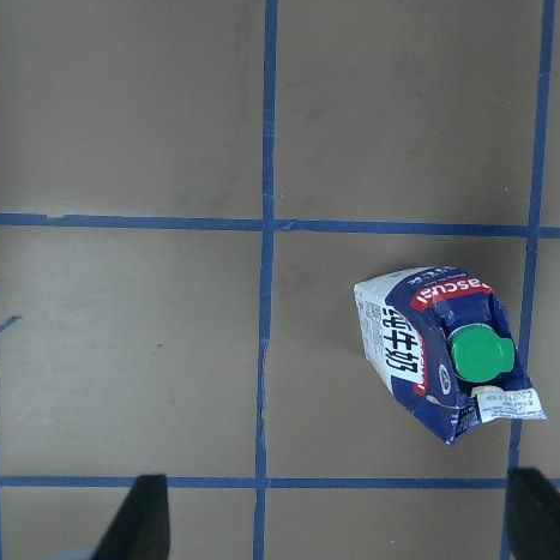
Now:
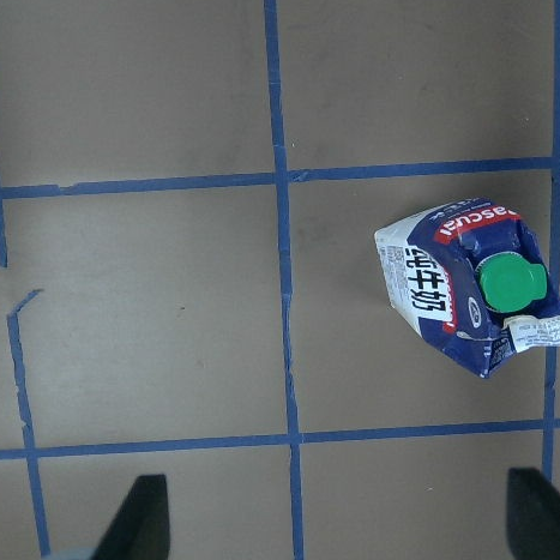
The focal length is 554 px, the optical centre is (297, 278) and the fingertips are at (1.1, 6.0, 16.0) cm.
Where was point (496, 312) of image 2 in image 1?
[465, 380]
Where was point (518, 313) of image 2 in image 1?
[486, 384]
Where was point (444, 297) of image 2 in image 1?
[416, 360]
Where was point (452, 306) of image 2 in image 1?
[424, 369]
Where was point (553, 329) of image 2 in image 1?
[518, 402]
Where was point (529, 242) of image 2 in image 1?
[500, 317]
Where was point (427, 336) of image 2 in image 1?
[398, 395]
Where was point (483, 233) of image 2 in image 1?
[457, 303]
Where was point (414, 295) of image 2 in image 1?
[388, 354]
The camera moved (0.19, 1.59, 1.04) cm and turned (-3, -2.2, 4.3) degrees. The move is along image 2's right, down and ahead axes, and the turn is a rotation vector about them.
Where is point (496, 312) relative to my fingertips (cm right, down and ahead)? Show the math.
In image 1: (465, 380)
Lens distortion: small
Corrected for the turn = (465, 380) rotated by (3, 2.2, -4.3) degrees = (493, 338)
Parallax in y = 338 - 312 = 26 px
Pixels from centre = 338 - 278 = 60 px
Depth = (focal length * move down - pixels from centre * move ahead) / parallax = (554 * 1.59 - 60 * 1.04) / 26 = (880.86 - 62.4) / 26 = 818.46 / 26 = 31.5 cm
Right of the camera = (x - centre x) * depth / focal length = (496 - 297) * 31.5 / 554 = 11.3 cm
Down from the camera = (y - centre y) * depth / focal length = (312 - 278) * 31.5 / 554 = 1.9 cm
Offset = (right, down, depth) - fingertips = (11.3, 1.9, 31.5) - (1.1, 6.0, 16.0) = (10.2, -4.1, 15.5) cm
If I closed now, would that point be between the fingertips? no
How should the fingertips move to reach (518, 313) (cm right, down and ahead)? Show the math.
In image 1: (486, 384)
Lens distortion: small
Corrected for the turn = (486, 384) rotated by (3, 2.2, -4.3) degrees = (515, 340)
Parallax in y = 340 - 313 = 27 px
Pixels from centre = 340 - 278 = 62 px
Depth = (focal length * move down - pixels from centre * move ahead) / parallax = (554 * 1.59 - 62 * 1.04) / 27 = (880.86 - 64.48) / 27 = 816.38 / 27 = 30.2 cm
Right of the camera = (x - centre x) * depth / focal length = (518 - 297) * 30.2 / 554 = 12.0 cm
Down from the camera = (y - centre y) * depth / focal length = (313 - 278) * 30.2 / 554 = 1.9 cm
Offset = (right, down, depth) - fingertips = (12.0, 1.9, 30.2) - (1.1, 6.0, 16.0) = (10.9, -4.1, 14.2) cm
If I closed now, would that point be between the fingertips? no
